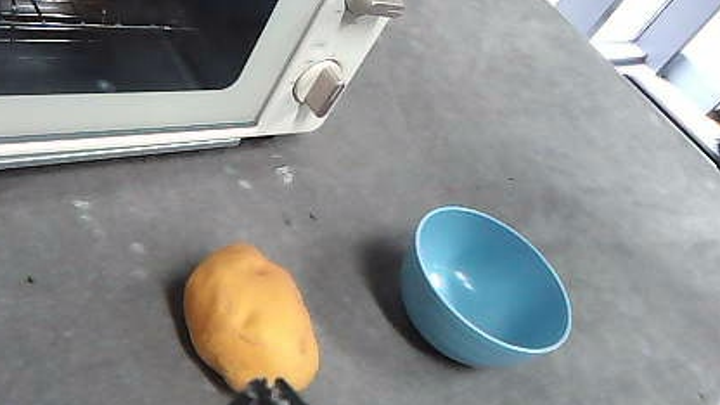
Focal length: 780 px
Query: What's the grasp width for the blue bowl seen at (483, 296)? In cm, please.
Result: 11.6
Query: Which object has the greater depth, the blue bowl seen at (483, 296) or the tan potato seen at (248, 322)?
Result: blue bowl
